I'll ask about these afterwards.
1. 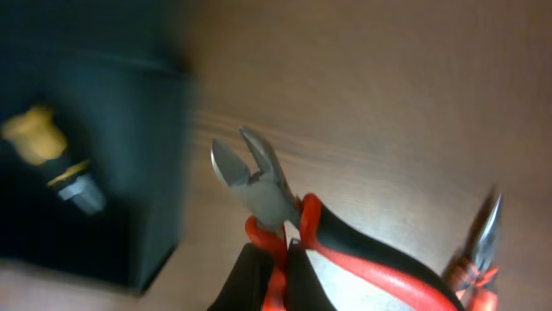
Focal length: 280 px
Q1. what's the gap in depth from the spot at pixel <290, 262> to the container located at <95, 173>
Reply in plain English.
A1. The depth of the container located at <95, 173> exceeds that of the spot at pixel <290, 262> by 21.2 centimeters.

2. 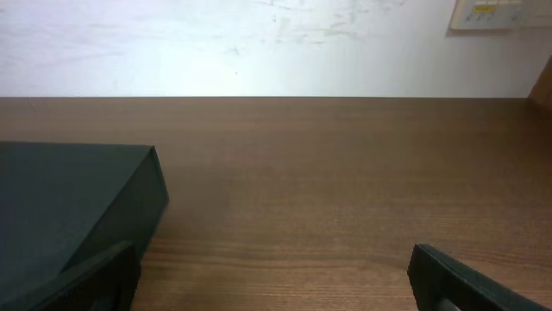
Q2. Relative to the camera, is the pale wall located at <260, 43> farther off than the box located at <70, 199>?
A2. Yes

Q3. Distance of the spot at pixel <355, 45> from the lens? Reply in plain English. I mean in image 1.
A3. Seen from the camera, the spot at pixel <355, 45> lies at a depth of 25.7 centimeters.

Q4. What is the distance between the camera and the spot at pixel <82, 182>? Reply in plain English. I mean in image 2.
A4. The range from the camera to the spot at pixel <82, 182> is 24.9 centimeters.

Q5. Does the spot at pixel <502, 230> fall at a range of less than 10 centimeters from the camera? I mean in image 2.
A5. No

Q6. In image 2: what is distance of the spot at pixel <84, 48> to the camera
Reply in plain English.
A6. The spot at pixel <84, 48> has a depth from the camera of 56.7 centimeters.

